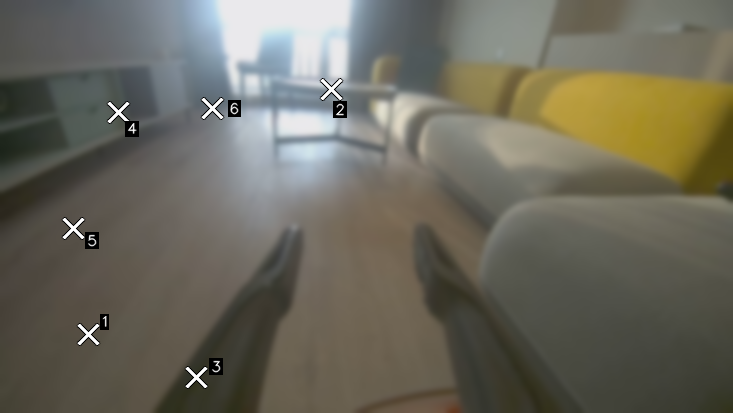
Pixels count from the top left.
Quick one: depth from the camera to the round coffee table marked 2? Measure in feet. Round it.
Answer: 5 feet
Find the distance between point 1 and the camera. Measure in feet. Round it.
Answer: 2 feet
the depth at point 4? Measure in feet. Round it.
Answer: 5 feet
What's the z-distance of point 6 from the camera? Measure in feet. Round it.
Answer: 10 feet
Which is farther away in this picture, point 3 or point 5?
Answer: point 5
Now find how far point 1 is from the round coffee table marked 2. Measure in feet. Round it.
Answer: 4 feet
